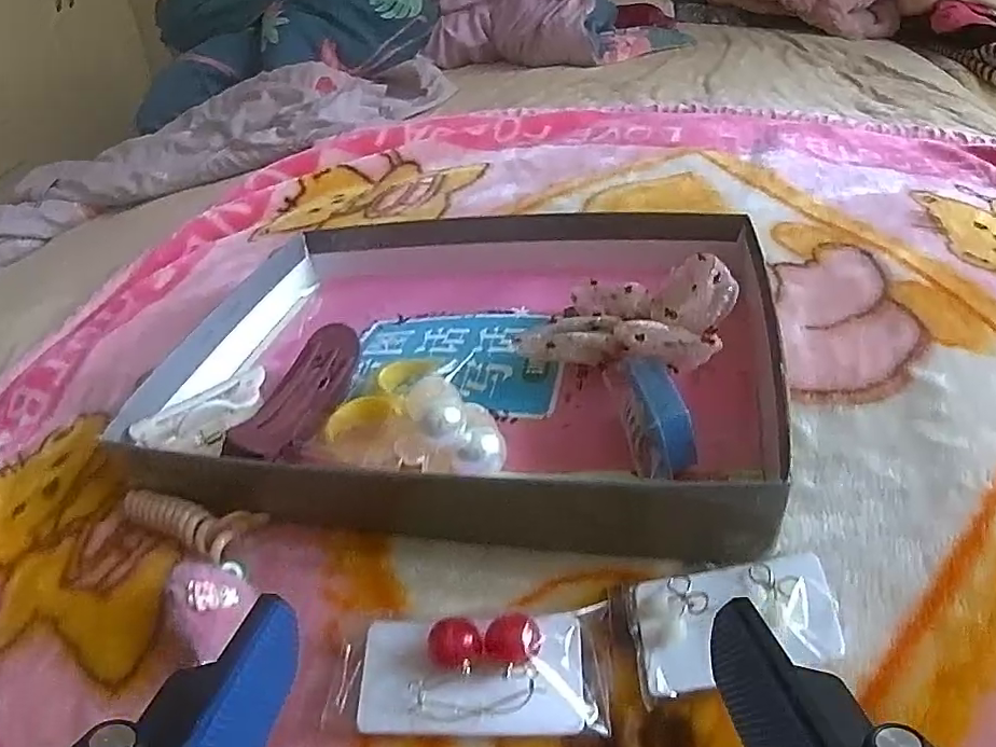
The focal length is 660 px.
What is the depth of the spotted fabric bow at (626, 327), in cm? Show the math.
Physical span ≈ 10.2 cm
Edge pixels: (521, 354), (736, 300)
Apparent span = sqrt((736 - 521)^2 + (354 - 300)^2) = 222 px
Distance from the camera = focal length * physical span / apparent span = 660 * 10.2 / 222 = 30.3 cm
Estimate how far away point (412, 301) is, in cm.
40.3
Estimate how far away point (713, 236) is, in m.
0.369
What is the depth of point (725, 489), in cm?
20.2
